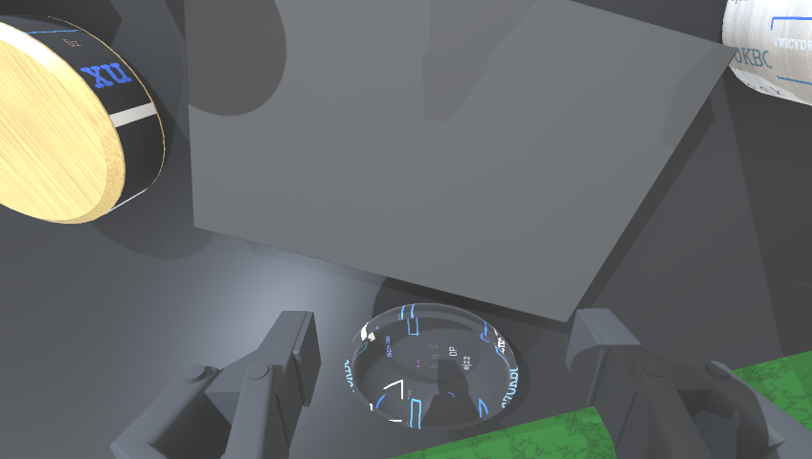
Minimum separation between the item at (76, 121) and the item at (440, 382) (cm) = 13
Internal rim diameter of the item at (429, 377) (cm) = 9
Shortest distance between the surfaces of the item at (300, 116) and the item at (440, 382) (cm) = 1
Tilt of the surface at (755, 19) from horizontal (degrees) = 90
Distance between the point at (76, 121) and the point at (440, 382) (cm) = 23
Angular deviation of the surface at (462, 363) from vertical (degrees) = 90
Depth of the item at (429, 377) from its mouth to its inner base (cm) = 2
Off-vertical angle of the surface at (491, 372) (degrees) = 45
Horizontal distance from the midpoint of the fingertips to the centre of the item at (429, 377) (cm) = 9
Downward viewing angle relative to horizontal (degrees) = 60
